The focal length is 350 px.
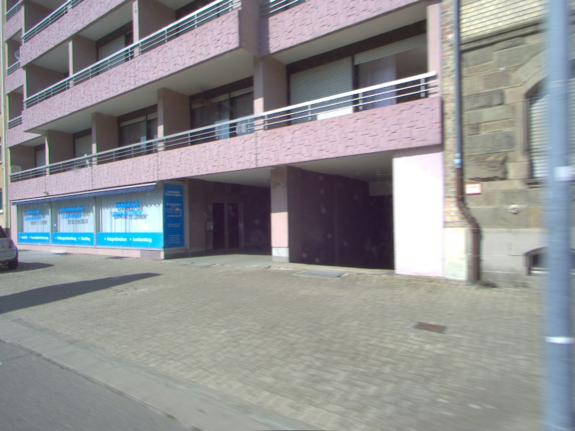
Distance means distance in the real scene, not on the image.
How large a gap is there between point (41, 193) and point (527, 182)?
19.7 metres

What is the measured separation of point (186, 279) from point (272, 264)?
2.34 meters

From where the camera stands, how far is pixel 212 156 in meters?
10.4

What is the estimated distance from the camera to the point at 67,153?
17.6 metres

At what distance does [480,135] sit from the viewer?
644 centimetres

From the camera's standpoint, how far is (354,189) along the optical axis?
13.8 metres

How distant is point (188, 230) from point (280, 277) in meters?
6.04

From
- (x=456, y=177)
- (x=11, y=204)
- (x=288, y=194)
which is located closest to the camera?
(x=456, y=177)

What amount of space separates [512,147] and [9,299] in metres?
9.98

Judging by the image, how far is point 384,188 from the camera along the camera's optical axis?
574 inches

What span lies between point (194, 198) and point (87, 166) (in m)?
6.67

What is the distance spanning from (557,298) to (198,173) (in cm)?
913

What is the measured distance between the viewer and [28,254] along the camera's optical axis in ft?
50.6

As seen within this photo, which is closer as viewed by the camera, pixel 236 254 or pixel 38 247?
pixel 236 254

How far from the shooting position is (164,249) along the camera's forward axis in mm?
11966

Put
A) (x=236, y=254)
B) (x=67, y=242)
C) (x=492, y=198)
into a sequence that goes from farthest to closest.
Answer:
(x=67, y=242) > (x=236, y=254) > (x=492, y=198)

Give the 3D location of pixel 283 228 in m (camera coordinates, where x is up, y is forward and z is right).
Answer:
(-0.38, 10.31, -0.10)

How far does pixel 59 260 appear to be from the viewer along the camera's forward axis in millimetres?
12608

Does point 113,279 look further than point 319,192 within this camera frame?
No

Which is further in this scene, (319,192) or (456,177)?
(319,192)

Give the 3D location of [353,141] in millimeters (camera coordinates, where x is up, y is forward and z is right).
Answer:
(1596, 7899, 1472)

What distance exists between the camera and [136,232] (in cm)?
1296

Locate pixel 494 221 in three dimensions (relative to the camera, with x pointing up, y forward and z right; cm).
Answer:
(-10, 632, 375)
